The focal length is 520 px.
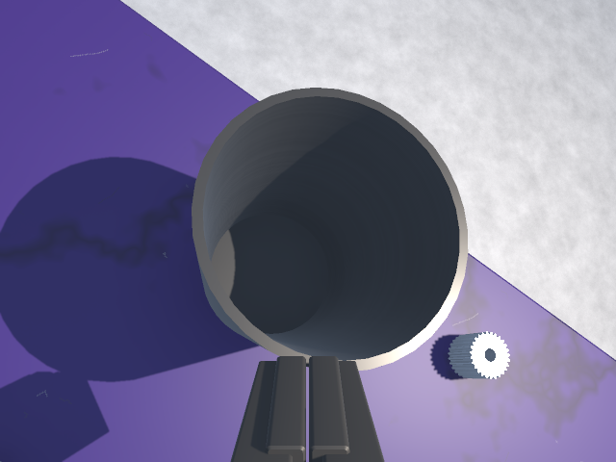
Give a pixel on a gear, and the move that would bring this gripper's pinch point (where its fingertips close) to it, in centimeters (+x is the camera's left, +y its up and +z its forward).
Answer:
[478,355], offset (-7.8, -1.3, 10.3)

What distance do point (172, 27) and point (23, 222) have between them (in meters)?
1.055

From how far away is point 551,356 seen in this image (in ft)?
0.887

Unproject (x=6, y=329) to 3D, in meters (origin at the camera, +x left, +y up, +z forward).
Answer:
(0.115, -0.038, 0.200)

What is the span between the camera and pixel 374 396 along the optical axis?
23.7 centimetres

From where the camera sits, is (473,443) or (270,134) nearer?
(270,134)

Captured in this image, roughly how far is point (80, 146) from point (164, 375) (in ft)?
0.341

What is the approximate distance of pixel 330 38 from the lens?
126.9 centimetres

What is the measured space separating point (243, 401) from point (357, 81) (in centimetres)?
113.8

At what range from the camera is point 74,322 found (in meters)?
0.207

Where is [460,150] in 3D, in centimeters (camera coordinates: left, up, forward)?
(-38.0, 20.0, 130.2)

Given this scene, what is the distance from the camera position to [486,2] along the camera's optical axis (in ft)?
4.783

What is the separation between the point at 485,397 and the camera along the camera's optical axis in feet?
0.831

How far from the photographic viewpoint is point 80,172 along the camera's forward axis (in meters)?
0.222

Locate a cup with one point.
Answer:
(328,228)

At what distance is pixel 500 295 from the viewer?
27.0 centimetres

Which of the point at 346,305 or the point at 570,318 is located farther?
the point at 570,318

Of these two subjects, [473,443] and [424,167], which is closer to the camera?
[424,167]

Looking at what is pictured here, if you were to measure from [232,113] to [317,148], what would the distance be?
0.078 meters
